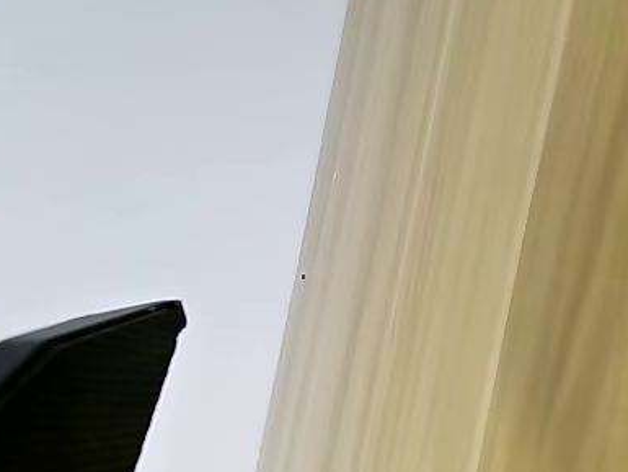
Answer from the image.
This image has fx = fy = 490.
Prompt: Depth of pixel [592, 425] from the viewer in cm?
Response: 11.0 centimeters.

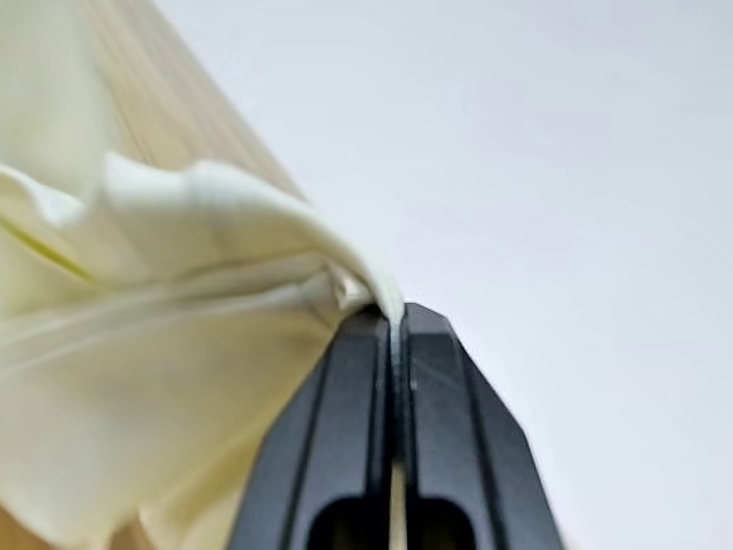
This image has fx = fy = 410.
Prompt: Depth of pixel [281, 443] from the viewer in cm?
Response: 6.1 centimeters.

